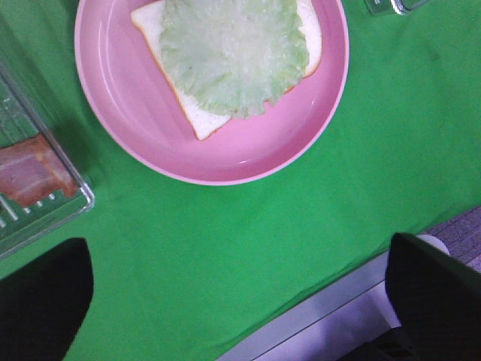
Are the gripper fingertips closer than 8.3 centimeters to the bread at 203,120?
Nope.
